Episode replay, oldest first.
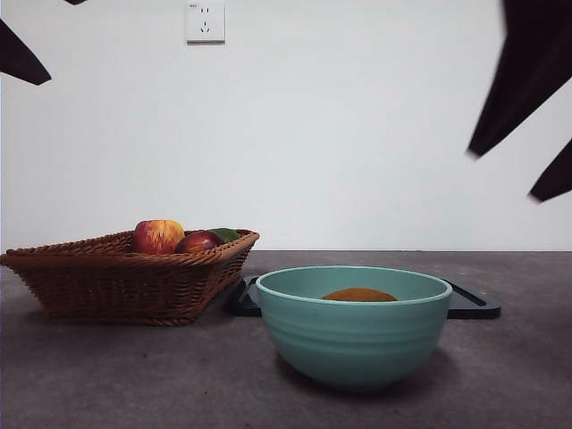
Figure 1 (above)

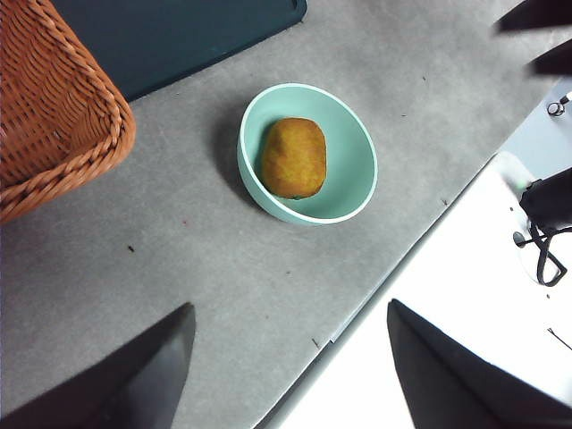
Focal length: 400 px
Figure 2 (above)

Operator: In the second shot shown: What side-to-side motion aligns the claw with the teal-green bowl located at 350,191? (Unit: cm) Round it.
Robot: Right by 5 cm.
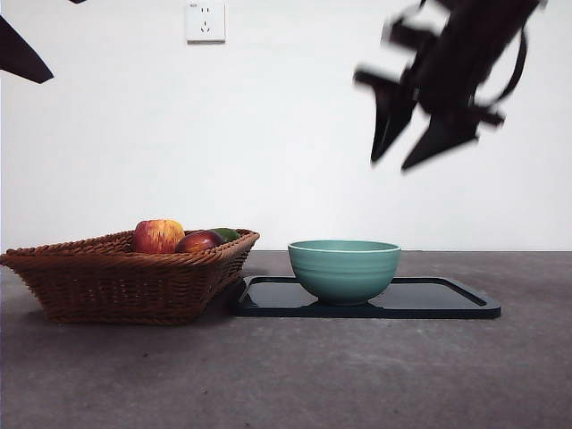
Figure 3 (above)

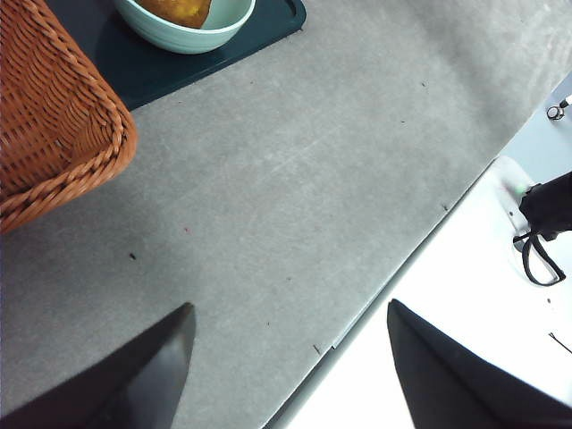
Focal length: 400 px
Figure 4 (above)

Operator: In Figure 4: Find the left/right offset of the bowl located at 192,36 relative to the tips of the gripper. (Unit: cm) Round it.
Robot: Left by 8 cm.
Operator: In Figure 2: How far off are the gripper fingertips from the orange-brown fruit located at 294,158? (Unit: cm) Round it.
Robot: 21 cm.
